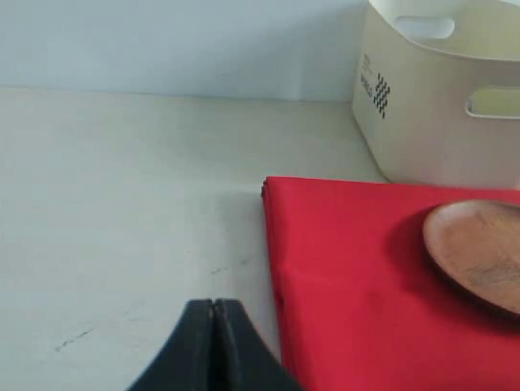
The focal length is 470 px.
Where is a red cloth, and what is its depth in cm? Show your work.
Location: (406, 360)
Endpoints: (279, 318), (495, 318)
Span in pixels = 495 - 279 = 216 px
True span ≈ 15.5 cm
Depth = focal length × true span / span in pixels = 470 × 15.5 / 216 = 33.7 cm
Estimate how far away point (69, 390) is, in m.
0.295
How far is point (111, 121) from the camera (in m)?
0.599
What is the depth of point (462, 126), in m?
0.422
